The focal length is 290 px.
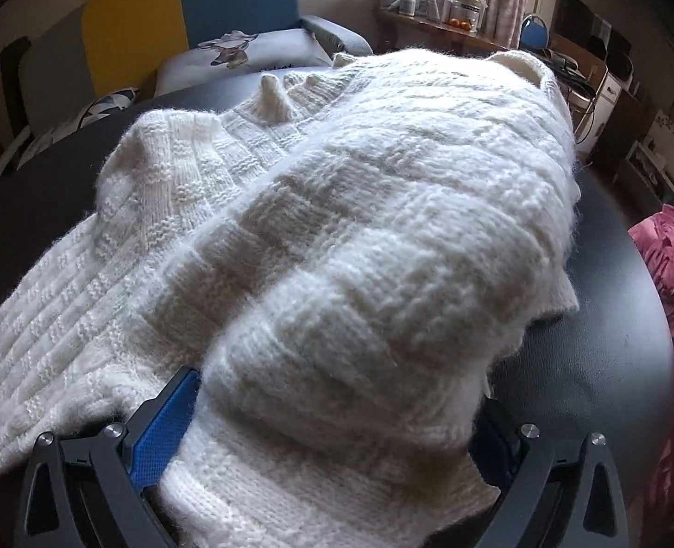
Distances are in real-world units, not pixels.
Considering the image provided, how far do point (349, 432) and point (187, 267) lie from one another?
8.1 cm

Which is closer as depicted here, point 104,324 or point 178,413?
point 178,413

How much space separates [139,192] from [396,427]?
155 mm

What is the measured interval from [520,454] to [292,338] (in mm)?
74

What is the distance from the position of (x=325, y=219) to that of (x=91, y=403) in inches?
5.19

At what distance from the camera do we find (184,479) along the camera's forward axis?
6.7 centimetres

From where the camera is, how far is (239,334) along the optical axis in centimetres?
8.4

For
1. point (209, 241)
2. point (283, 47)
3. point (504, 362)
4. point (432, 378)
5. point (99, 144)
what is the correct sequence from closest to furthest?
point (432, 378), point (209, 241), point (504, 362), point (99, 144), point (283, 47)

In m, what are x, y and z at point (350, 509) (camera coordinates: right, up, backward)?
(0.006, -0.072, -0.066)

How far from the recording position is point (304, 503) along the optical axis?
0.07 m

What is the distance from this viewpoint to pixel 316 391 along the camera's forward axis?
70 mm

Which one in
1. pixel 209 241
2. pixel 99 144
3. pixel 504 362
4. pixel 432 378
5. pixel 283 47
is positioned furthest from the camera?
pixel 283 47

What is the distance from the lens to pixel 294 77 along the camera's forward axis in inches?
6.95

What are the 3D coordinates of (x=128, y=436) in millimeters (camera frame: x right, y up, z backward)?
(-59, -45, -55)

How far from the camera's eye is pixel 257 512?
0.06 m

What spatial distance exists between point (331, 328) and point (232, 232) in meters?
0.05

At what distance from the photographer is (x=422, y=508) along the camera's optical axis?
6.8cm

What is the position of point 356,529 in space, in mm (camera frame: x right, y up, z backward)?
(8, -79, -63)

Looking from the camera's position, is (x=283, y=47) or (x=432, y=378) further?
(x=283, y=47)

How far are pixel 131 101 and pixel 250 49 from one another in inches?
18.07

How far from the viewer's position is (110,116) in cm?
26.9

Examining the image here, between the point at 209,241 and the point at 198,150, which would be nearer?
the point at 209,241

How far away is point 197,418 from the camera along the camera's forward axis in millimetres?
85
